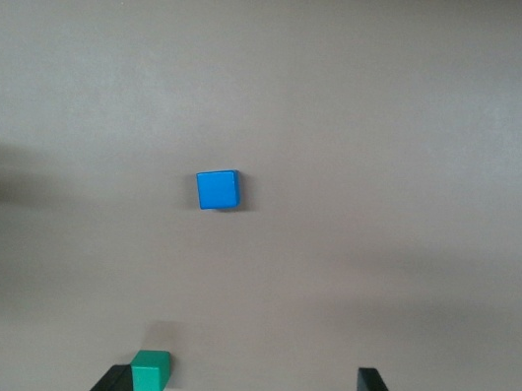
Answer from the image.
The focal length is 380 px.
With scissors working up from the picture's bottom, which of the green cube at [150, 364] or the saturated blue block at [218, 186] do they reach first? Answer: The green cube.
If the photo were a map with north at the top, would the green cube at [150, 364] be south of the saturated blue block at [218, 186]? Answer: Yes.
